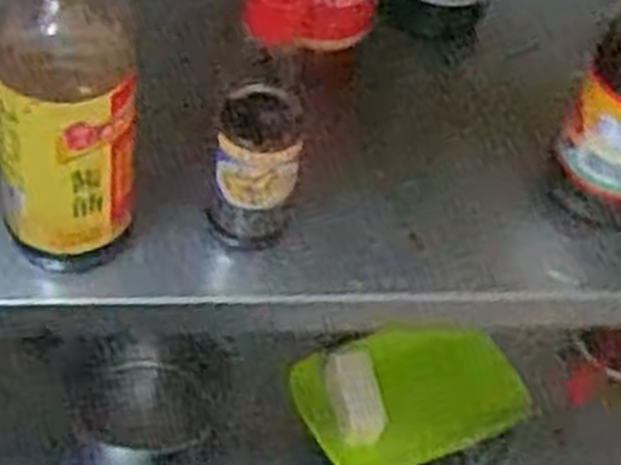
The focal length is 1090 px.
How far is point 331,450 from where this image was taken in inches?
33.39

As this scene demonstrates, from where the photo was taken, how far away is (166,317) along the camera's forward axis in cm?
61.2

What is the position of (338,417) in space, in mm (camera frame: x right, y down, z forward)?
(21, 140, 841)

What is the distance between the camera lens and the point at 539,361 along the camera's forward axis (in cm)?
103.7

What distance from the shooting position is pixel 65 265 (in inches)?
22.93

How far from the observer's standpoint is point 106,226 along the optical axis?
562 mm

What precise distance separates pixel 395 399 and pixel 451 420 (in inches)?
1.81

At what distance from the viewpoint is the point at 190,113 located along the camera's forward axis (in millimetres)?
819

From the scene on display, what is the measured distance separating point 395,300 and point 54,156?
21.1 centimetres

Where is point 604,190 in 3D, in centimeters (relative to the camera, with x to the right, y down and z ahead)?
(16.7, -2.5, 63.2)

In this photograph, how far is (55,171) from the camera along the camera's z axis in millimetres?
514

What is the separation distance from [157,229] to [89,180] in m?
0.089

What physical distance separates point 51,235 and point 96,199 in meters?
0.036

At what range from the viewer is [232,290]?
1.931 ft

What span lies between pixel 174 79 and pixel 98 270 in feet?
0.829

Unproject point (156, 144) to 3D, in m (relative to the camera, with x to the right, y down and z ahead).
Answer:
(-0.117, -0.067, 0.825)

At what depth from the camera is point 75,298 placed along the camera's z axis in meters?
0.578
